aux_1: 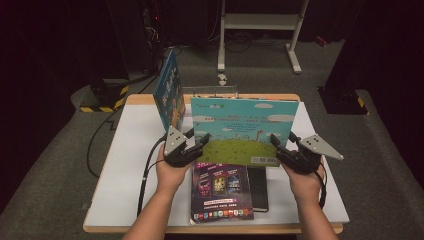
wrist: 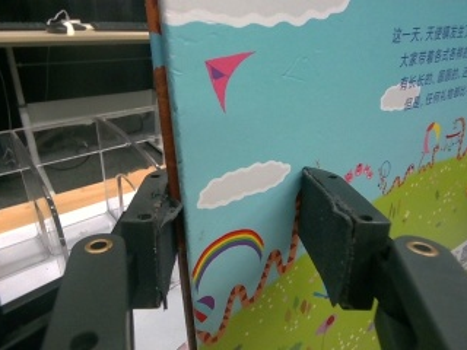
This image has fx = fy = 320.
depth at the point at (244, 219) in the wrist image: 9.9 cm
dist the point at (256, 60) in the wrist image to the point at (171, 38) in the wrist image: 2.5 cm
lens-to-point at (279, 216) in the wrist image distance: 11.4 cm
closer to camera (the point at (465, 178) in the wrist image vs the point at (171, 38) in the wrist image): The point at (171, 38) in the wrist image
